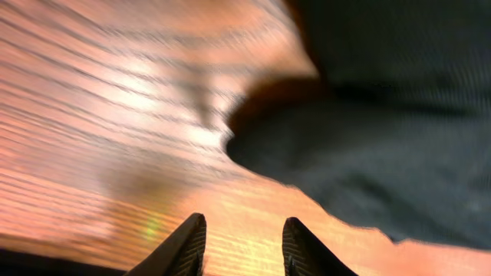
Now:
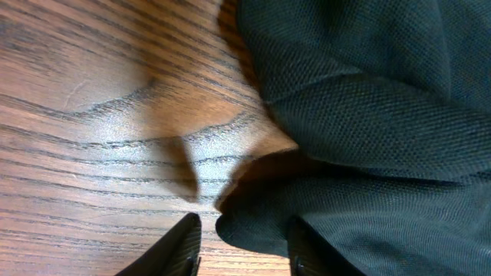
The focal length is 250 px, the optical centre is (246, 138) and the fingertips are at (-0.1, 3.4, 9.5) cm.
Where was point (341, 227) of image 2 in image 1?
[341, 163]
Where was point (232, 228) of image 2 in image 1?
[245, 153]
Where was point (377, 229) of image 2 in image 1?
[375, 167]
